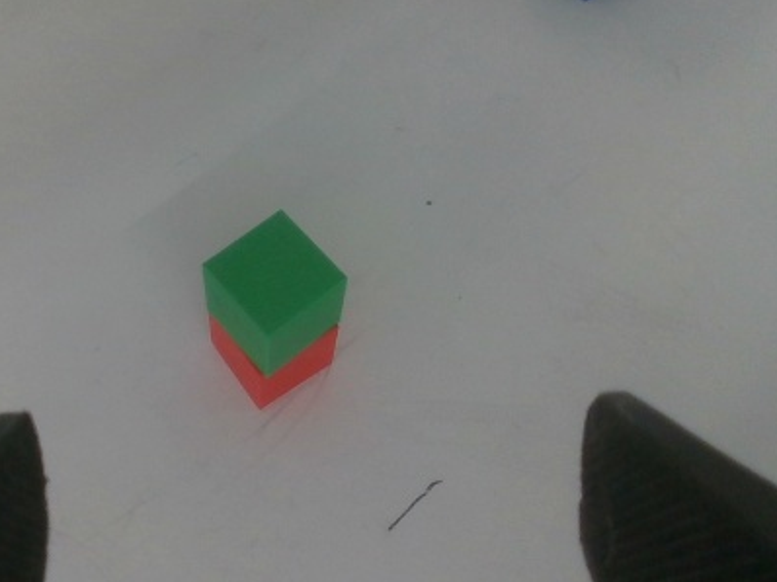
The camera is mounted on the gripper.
**Sideways move to line up with the green cube, please. Give it in centimetres.**
1.0 cm left

**Tell me how much farther the gripper must advance to line up with the green cube. Give it in centimetres.**
roughly 28.0 cm

